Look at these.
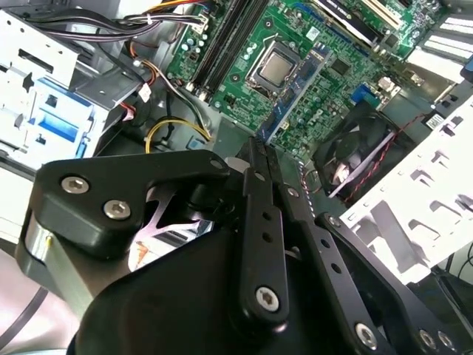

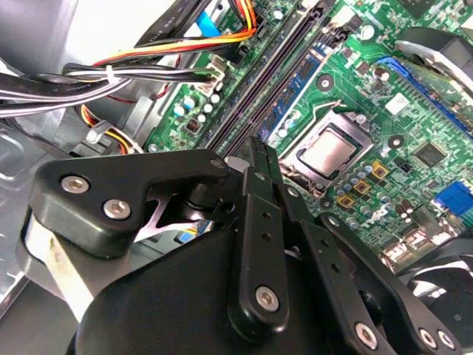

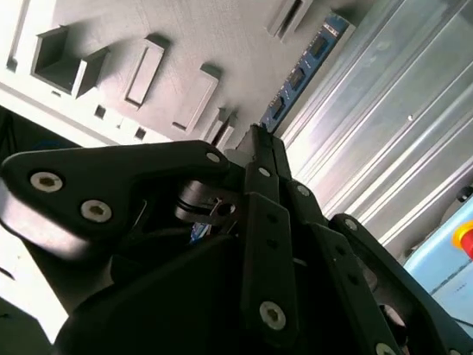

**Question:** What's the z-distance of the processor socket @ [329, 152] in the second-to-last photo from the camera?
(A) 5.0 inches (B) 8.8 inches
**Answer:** (B) 8.8 inches

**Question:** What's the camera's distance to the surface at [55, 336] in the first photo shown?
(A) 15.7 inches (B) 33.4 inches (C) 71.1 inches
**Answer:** (A) 15.7 inches

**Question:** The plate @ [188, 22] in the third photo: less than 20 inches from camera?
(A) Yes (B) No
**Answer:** (A) Yes

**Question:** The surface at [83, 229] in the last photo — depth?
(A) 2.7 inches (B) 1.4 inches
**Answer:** (A) 2.7 inches

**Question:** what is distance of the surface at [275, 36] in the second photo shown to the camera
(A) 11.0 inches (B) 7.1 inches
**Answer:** (B) 7.1 inches

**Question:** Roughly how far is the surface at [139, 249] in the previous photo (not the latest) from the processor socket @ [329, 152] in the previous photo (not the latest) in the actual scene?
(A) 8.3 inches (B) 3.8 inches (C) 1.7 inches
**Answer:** (A) 8.3 inches

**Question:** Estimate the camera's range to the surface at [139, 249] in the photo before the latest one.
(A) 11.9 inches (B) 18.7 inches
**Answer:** (A) 11.9 inches

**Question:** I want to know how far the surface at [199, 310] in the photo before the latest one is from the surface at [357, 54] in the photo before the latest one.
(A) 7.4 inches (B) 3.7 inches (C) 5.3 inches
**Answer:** (A) 7.4 inches

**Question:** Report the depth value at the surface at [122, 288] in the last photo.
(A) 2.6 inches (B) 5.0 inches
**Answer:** (A) 2.6 inches

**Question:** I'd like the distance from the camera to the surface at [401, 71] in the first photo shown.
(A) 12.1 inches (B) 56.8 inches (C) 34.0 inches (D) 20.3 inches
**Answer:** (A) 12.1 inches

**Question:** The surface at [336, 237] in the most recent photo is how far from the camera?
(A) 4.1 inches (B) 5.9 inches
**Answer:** (A) 4.1 inches

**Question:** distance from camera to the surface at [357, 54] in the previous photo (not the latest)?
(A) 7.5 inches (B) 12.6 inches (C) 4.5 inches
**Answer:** (A) 7.5 inches

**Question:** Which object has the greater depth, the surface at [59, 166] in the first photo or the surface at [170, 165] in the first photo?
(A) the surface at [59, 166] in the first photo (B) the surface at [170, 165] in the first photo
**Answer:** (B) the surface at [170, 165] in the first photo

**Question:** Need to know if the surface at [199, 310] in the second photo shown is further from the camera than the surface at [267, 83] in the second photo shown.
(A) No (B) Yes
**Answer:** (A) No

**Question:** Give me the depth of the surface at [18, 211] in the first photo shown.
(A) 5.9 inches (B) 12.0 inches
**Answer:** (B) 12.0 inches

